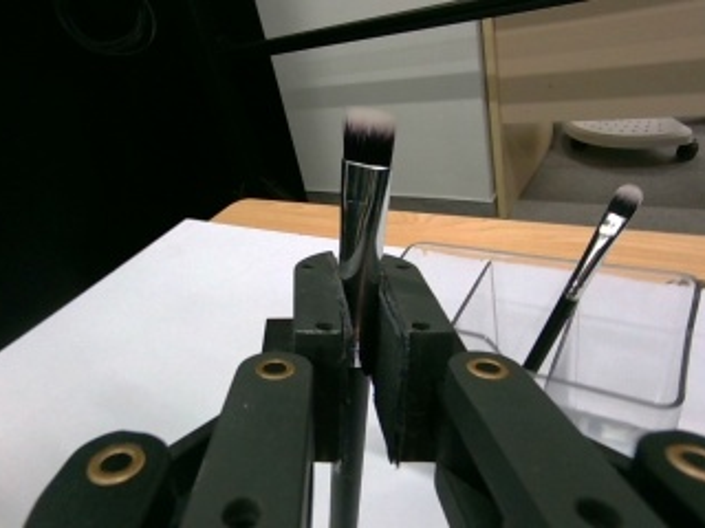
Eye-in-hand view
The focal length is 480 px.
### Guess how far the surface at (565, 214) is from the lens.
Close to 1.511 metres.

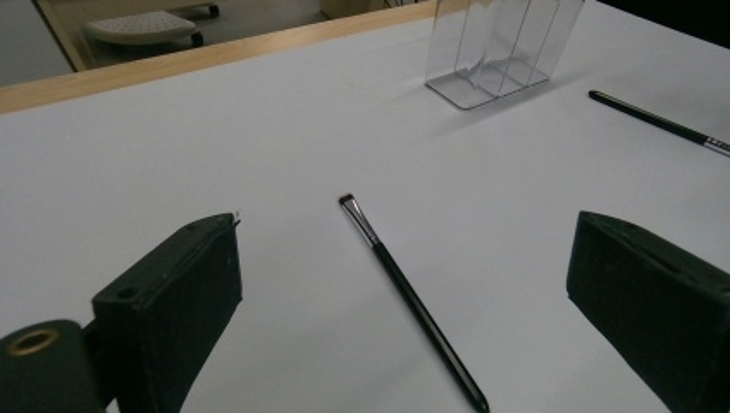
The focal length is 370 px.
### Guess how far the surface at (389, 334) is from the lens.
Close to 0.187 metres.

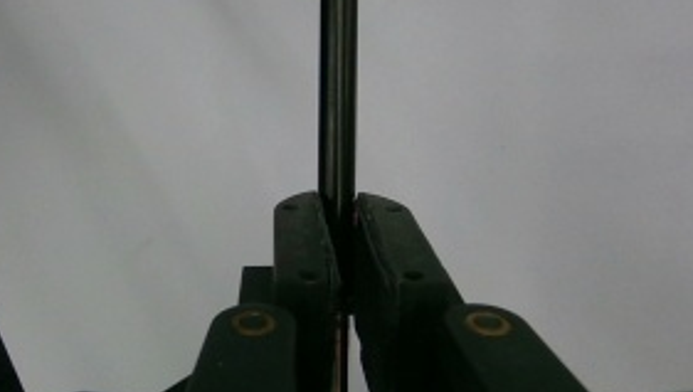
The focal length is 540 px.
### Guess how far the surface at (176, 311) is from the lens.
Close to 0.199 metres.

